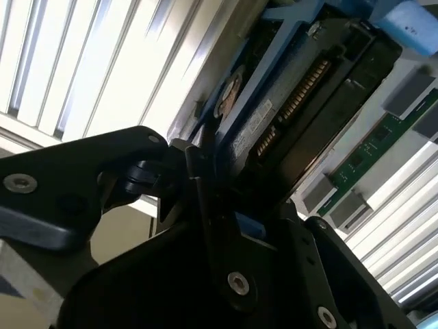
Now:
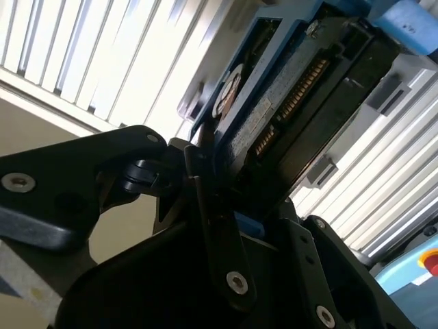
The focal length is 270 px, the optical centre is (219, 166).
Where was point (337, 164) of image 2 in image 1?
[366, 199]
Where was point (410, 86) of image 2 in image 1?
out of view
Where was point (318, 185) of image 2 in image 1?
[345, 229]
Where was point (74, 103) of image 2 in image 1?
[37, 132]
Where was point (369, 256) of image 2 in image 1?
[400, 301]
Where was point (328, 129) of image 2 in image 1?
on the gripper
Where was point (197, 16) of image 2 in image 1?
[189, 20]
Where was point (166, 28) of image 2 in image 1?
[149, 36]
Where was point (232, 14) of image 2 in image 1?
[236, 16]
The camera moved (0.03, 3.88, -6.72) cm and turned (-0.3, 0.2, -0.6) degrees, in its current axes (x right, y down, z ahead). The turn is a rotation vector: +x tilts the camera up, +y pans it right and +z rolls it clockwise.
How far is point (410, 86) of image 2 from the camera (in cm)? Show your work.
Match in image 1: out of view, so can't triangulate
Estimated depth ≈ 30.4 cm
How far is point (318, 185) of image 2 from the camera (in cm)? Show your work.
Match in image 1: (345, 229)
Lens distortion: small
Without the rotation = (345, 229) rotated by (0.3, -0.2, 0.6) degrees = (343, 229)
Parallax in y = 229 - 185 = 44 px
Pixels from centre = 229 - 166 = 63 px
Depth = (focal length · move down - pixels from centre · move ahead) / parallax = (270 · 3.88 - 63 · (-6.72)) / 44 = (1047.6 - (-423.36)) / 44 = 1470.96 / 44 = 33.4 cm
